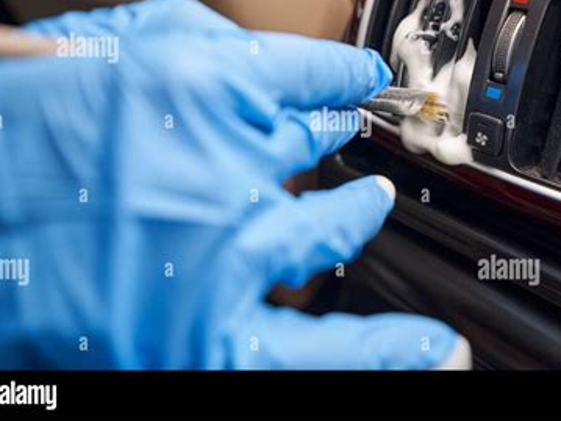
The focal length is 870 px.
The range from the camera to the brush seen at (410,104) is 0.291 m.
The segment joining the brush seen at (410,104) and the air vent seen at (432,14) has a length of 0.037 m.
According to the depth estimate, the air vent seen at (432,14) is 0.308 m from the camera.
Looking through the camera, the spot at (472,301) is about 0.302 m away.
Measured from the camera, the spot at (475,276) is 0.307 m away.
